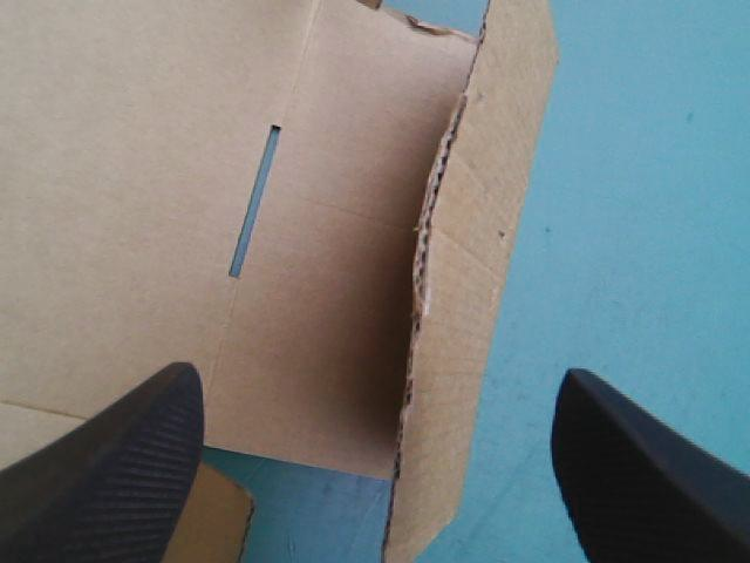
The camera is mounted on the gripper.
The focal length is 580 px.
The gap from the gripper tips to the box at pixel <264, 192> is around 123 mm.
